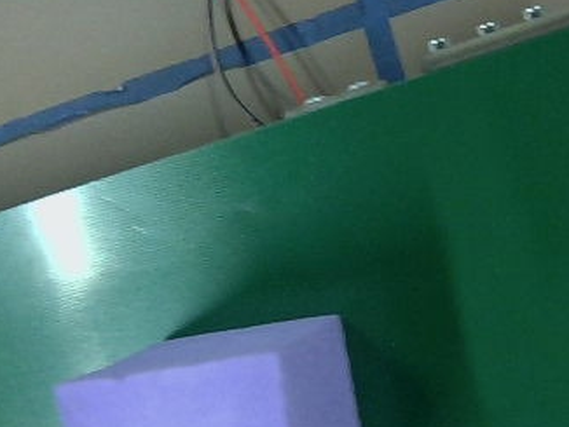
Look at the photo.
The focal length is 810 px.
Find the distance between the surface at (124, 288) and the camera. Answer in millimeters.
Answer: 264 millimeters.
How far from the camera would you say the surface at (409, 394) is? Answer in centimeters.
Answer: 23.7 centimeters.
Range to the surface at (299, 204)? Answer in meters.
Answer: 0.246 meters.
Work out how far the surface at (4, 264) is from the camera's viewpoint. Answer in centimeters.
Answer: 27.6 centimeters.
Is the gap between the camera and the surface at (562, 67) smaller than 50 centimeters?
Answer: Yes.
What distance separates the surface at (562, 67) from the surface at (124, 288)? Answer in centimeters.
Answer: 15.1 centimeters.
